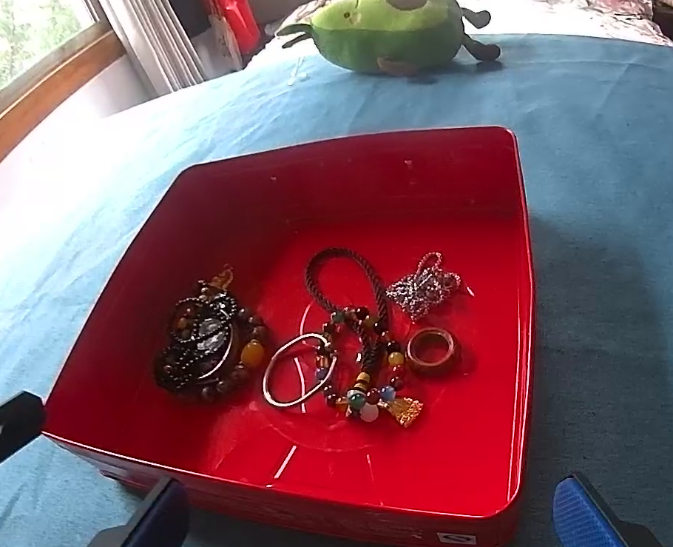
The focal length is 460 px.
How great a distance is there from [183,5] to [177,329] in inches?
89.77

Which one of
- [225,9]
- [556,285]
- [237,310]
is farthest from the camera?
[225,9]

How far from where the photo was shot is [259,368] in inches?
10.76

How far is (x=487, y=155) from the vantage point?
274mm

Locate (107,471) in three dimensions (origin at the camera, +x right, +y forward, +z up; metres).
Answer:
(-0.140, 0.227, -0.111)

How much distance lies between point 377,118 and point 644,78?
317 mm

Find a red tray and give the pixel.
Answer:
(520,318)

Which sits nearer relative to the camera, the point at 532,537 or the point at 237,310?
the point at 532,537

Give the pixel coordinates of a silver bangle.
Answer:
(294, 371)

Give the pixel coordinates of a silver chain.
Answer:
(421, 289)

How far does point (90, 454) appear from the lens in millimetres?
195

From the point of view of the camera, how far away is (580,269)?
25.3 centimetres

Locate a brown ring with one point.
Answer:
(433,351)

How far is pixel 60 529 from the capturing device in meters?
0.231

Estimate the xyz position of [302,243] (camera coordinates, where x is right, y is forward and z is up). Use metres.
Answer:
(-0.025, 0.342, 0.023)

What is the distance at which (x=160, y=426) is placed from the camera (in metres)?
0.264

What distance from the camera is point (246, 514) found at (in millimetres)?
197

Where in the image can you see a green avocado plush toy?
(390,29)

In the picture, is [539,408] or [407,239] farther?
[407,239]

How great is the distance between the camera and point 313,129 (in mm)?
464

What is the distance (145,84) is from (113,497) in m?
2.085

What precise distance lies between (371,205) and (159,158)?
362 mm
